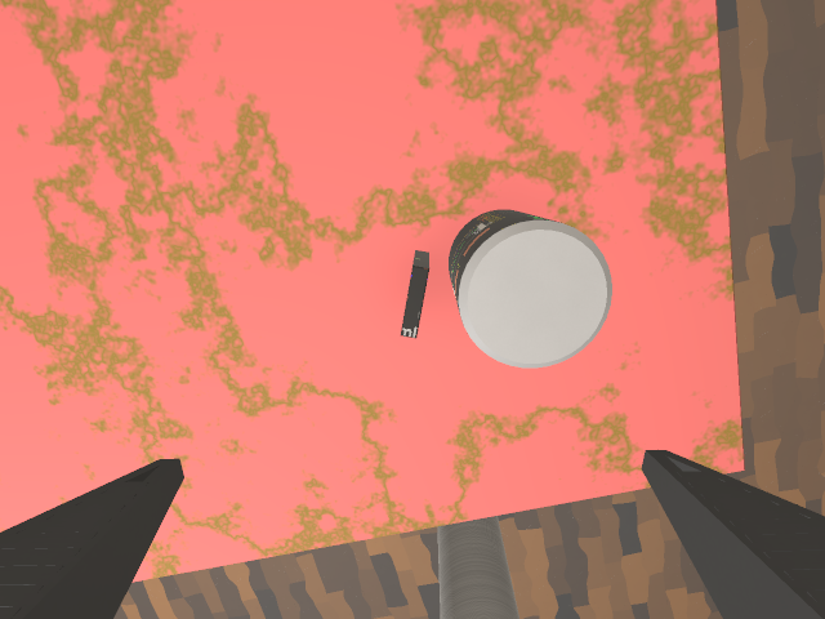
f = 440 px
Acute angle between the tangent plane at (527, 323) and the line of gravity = 90°
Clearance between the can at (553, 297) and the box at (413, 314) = 14 mm
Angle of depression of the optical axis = 74°
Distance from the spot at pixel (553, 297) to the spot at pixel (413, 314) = 83 mm
